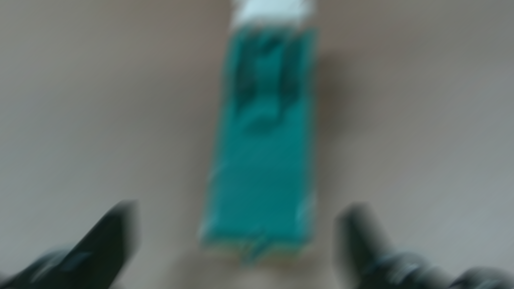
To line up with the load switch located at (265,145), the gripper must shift right.
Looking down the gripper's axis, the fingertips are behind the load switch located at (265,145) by 0.4 inches.
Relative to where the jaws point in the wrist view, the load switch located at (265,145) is 1.4 inches up.
